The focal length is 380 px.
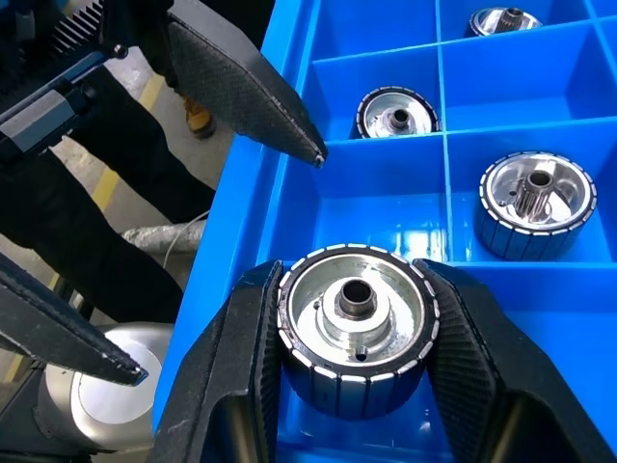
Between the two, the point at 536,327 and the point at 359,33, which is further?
the point at 359,33

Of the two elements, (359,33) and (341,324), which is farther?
(359,33)

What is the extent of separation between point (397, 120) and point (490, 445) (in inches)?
4.88

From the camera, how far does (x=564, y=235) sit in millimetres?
120

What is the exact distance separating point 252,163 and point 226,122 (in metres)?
0.023

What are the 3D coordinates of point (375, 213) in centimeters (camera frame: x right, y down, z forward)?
(3.1, -0.8, 16.1)

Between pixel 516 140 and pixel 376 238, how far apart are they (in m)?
0.062

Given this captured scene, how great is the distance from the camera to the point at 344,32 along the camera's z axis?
7.57 inches

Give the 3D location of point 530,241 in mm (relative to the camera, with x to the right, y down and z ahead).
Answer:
(75, 3, 123)

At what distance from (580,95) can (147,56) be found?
162 millimetres

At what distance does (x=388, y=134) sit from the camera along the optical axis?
153 mm

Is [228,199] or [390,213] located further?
[390,213]

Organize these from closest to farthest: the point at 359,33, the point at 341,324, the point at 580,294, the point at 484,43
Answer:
the point at 341,324, the point at 580,294, the point at 484,43, the point at 359,33

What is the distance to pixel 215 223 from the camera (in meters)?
0.121

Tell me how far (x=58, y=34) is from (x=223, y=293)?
8.5 cm

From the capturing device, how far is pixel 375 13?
183 mm

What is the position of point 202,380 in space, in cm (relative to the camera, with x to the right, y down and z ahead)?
(-1.6, 2.4, 6.1)

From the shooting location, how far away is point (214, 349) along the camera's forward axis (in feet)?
0.219

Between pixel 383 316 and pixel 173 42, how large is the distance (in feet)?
0.292

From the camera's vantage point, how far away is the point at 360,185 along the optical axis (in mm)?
161

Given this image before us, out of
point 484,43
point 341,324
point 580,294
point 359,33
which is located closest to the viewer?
point 341,324

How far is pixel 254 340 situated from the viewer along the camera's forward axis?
6.7 cm

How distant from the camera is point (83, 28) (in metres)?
0.105
